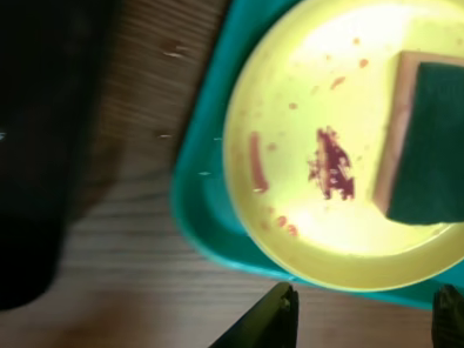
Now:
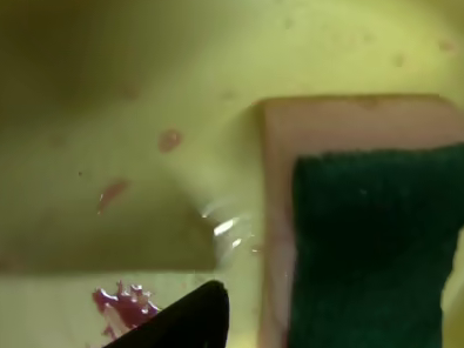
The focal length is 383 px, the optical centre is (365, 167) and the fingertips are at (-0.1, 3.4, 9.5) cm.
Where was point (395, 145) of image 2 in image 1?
[458, 65]
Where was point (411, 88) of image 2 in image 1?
out of view
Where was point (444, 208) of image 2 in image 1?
out of view
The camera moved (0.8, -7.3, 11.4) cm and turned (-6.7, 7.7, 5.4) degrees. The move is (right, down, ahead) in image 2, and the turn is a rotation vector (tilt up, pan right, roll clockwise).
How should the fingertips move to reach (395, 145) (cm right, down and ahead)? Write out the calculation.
Same point in image 1: (458, 65)
Lens distortion: small
Corrected for the turn = (458, 65) rotated by (6.7, -7.7, -5.4) degrees = (395, 12)
Parallax in y = 12 − 145 = -133 px
Pixels from centre = 12 − 167 = -155 px
Depth = (focal length × move down − pixels from centre × move ahead) / parallax = (383 × (-7.3) − (-155) × 11.4) / (-133) = (-2795.9 − (-1767)) / (-133) = -1028.9 / (-133) = 7.7 cm
Right of the camera = (x − centre x) × depth / focal length = (395 − 365) × 7.7 / 383 = 0.6 cm
Down from the camera = (y − centre y) × depth / focal length = (145 − 167) × 7.7 / 383 = -0.4 cm
Offset = (right, down, depth) − fingertips = (0.6, -0.4, 7.7) − (-0.1, 3.4, 9.5) = (0.7, -3.8, -1.8) cm
Between the fingers? no
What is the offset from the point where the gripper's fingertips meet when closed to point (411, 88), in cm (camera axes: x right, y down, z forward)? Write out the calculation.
Same point in image 1: out of view, so can't triangulate
Depth ≈ 10.3 cm
Right of the camera = (x − centre x) × depth / focal length = (411 − 365) × 10.3 / 383 = 1.2 cm
Down from the camera = (y − centre y) × depth / focal length = (88 − 167) × 10.3 / 383 = -2.1 cm
Offset = (right, down, depth) − fingertips = (1.2, -2.1, 10.3) − (-0.1, 3.4, 9.5) = (1.3, -5.5, 0.8) cm
Between the fingers? no
